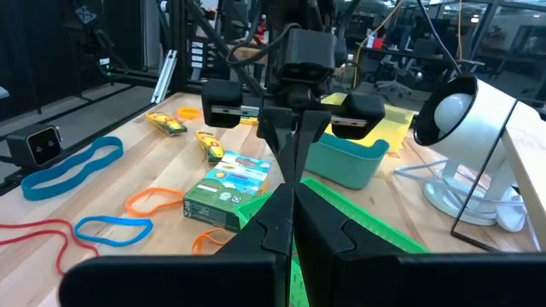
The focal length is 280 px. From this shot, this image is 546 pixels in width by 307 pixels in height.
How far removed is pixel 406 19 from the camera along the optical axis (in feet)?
11.324

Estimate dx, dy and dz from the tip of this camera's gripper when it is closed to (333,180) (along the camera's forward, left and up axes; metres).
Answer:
(0.327, -0.087, -0.025)

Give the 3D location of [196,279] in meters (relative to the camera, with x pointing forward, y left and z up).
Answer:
(0.034, 0.009, -0.015)

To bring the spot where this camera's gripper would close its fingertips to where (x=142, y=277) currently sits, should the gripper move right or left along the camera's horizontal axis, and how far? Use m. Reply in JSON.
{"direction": "left", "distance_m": 0.026}

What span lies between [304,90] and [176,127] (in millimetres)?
306

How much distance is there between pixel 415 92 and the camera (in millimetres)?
3560

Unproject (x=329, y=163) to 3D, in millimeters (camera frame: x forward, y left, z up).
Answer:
(425, -89, -16)

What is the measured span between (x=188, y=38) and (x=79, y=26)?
306mm

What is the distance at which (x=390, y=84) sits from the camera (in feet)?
11.855

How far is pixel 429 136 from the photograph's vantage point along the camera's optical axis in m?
0.408

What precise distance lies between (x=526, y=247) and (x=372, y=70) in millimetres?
3616

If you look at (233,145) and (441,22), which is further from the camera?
(441,22)

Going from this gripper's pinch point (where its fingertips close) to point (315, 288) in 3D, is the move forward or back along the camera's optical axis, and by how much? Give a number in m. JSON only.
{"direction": "back", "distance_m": 0.032}

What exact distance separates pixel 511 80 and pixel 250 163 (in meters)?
4.443

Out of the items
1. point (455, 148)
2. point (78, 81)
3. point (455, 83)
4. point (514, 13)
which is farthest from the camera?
point (514, 13)

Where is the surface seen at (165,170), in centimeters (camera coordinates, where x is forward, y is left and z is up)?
(41.1, 15.7, -2.7)

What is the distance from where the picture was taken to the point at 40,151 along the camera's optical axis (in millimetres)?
361

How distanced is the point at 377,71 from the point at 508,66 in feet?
5.230

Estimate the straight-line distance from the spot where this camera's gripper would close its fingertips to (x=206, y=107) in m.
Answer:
0.196

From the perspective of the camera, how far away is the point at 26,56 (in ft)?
8.131

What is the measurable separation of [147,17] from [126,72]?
10.084 ft

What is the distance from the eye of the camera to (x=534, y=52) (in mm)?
3334

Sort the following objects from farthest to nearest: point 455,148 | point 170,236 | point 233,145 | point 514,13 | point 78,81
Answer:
point 514,13, point 78,81, point 233,145, point 455,148, point 170,236

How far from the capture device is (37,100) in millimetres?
2632

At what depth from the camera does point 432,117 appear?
1.348 ft

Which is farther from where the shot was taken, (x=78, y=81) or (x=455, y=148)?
(x=78, y=81)

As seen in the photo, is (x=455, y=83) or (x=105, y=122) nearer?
(x=455, y=83)
